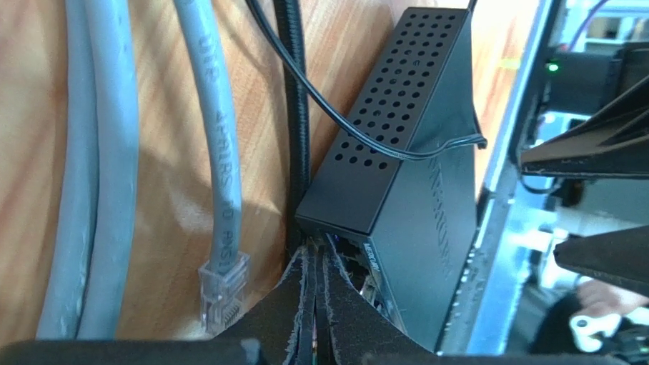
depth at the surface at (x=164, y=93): 9.9 cm.
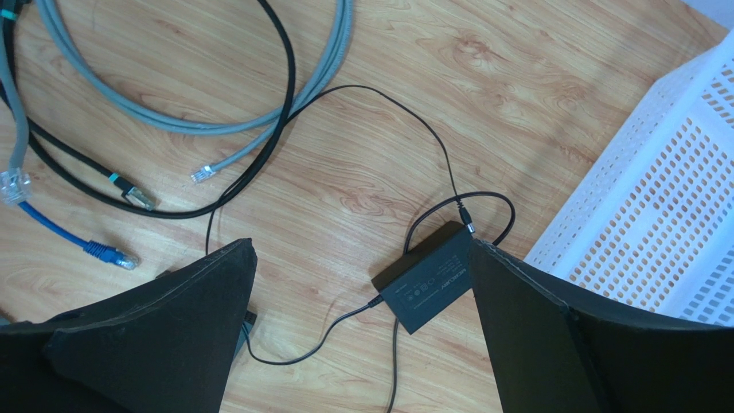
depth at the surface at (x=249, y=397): 38.3 cm.
